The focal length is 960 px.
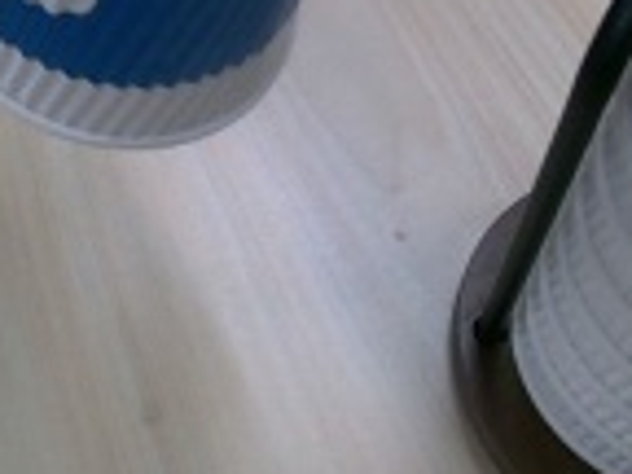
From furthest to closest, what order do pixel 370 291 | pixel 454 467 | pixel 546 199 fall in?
pixel 370 291 > pixel 454 467 > pixel 546 199

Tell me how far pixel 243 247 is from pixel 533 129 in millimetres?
96

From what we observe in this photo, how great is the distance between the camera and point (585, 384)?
0.216 metres

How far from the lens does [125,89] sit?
144 mm

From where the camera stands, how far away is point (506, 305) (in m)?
0.233

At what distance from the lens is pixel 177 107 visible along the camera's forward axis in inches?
6.00

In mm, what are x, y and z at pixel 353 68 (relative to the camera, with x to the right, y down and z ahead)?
(12, -54, 304)

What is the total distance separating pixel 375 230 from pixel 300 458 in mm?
68

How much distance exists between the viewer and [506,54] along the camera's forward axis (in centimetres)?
30.8

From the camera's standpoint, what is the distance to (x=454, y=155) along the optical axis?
0.951 ft

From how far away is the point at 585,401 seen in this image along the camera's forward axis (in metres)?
0.221

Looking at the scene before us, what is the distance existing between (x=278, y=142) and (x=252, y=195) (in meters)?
0.020

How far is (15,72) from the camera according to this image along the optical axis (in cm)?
14.5

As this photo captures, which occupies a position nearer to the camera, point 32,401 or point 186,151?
point 32,401

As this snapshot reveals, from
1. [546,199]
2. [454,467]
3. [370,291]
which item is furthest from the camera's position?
[370,291]

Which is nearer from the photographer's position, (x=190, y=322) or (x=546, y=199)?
(x=546, y=199)

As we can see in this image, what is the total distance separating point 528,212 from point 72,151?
14.6cm

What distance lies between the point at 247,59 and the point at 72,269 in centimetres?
13.6

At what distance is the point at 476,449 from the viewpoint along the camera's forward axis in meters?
0.250

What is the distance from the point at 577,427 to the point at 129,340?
0.114m

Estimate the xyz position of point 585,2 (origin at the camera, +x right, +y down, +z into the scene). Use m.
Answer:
(0.089, -0.078, 0.320)

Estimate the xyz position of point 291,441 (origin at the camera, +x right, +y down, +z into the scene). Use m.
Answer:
(-0.007, 0.051, 0.248)

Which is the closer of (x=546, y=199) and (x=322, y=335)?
(x=546, y=199)
